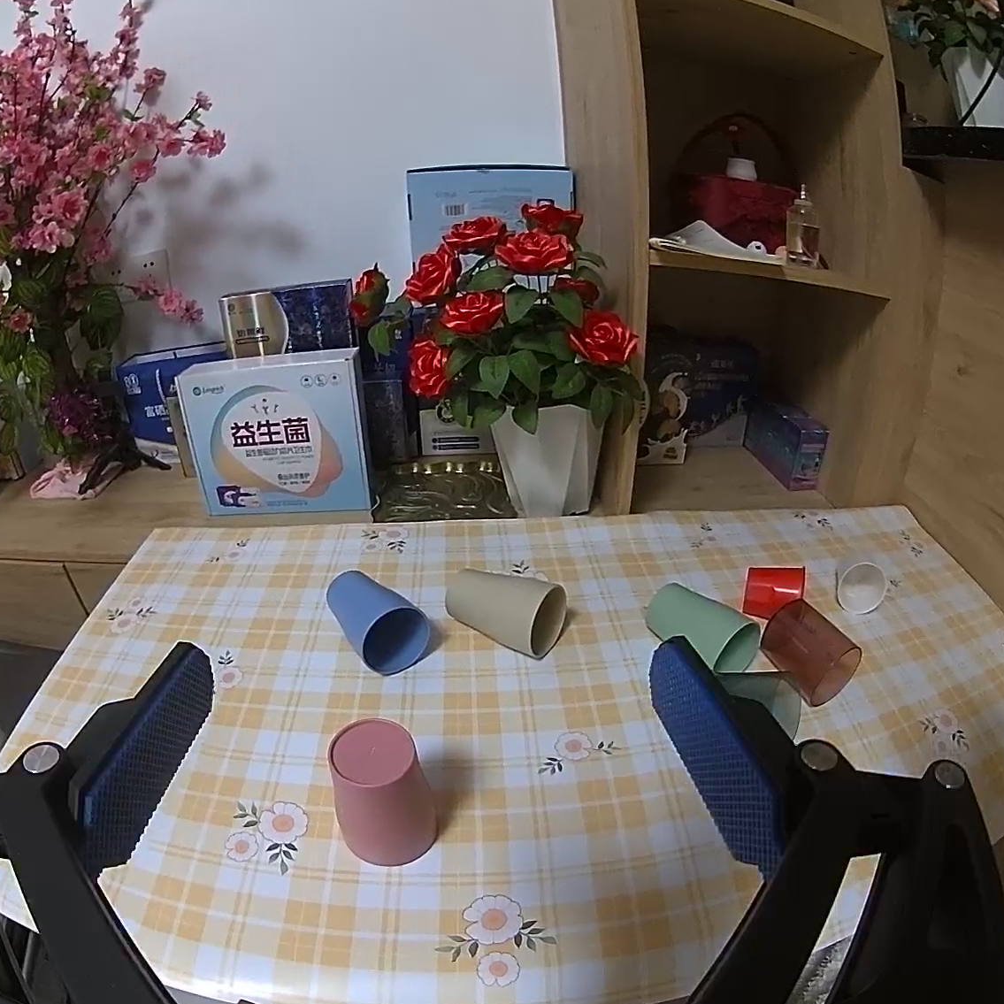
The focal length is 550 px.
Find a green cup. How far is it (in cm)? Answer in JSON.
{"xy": [719, 632], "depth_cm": 41.1}
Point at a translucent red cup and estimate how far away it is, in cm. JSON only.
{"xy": [808, 647], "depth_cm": 38.6}
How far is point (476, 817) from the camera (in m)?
0.35
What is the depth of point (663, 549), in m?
0.63
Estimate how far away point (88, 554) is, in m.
0.76
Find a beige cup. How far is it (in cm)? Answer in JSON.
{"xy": [517, 611], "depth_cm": 47.1}
